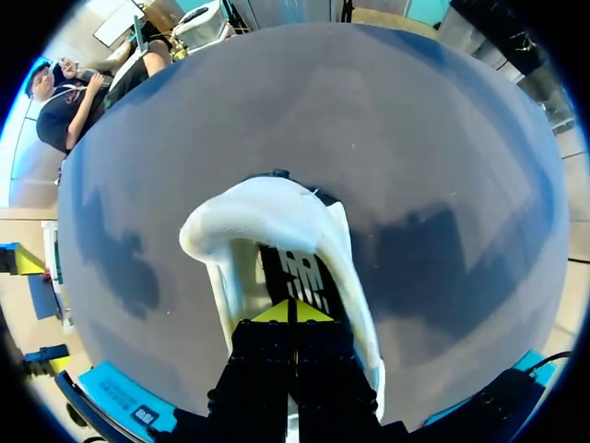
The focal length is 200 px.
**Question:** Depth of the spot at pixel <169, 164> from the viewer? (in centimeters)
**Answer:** The spot at pixel <169, 164> sits about 19.2 cm away.

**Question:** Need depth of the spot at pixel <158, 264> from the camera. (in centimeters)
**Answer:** About 19.4 cm from the camera.

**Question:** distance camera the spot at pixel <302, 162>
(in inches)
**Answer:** Approximately 6.7 in.

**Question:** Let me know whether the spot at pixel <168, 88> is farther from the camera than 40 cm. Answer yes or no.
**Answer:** no

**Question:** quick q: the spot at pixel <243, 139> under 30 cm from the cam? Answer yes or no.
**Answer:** yes

